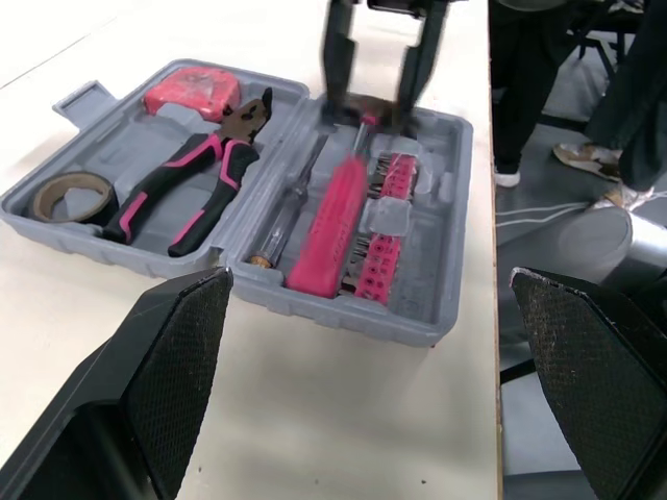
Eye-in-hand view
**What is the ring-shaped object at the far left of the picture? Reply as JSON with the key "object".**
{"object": "roll of tape"}

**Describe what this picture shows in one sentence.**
A grey plastic case holding pink and black hand tools sits on a pale table, with black gripper parts reaching in from the edges of the view.

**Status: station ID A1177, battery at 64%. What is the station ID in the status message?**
A1177

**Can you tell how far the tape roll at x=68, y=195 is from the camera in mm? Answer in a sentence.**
The estimated depth of the tape roll at x=68, y=195 from the camera is 235 mm.

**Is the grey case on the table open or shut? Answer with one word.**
Open

